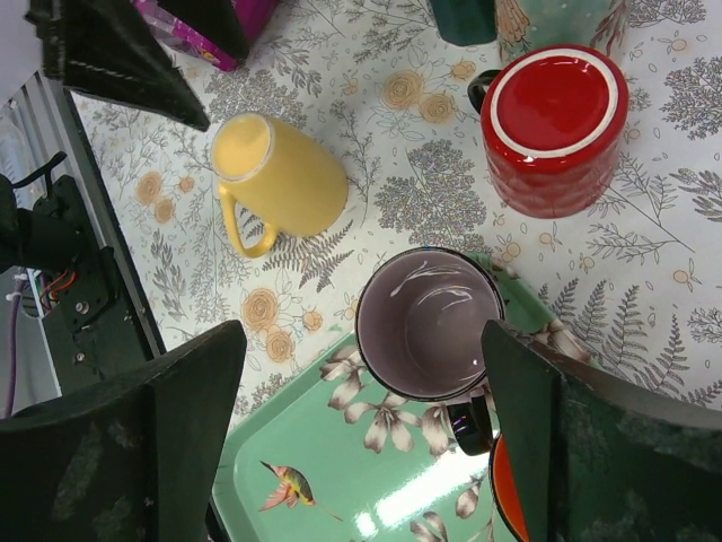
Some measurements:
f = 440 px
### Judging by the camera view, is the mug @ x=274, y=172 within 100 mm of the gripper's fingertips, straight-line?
No.

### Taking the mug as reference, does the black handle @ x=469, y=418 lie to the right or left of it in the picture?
Right.

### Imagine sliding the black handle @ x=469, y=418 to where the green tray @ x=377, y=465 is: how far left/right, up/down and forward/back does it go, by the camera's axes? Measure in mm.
Left by 49 mm, down by 66 mm, forward by 91 mm.

